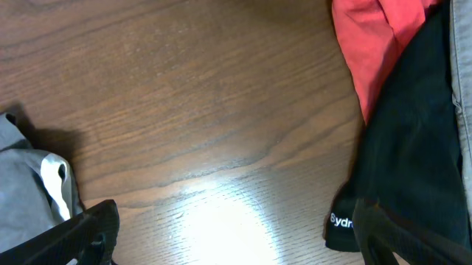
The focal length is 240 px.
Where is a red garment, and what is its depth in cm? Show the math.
Location: (377, 24)
Edge pixels: (333, 18), (397, 57)
Apparent size = √((397 - 333)² + (57 - 18)²) = 75 px
Physical size ≈ 7.3 cm
Distance = focal length · physical size / apparent size = 240 · 7.3 / 75 = 23.4 cm
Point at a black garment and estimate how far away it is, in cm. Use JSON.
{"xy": [405, 177], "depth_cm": 24.0}
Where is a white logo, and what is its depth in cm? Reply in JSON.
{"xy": [344, 221], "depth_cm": 25.2}
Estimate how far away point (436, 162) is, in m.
0.234
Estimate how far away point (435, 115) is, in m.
0.229
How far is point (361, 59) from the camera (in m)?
0.232
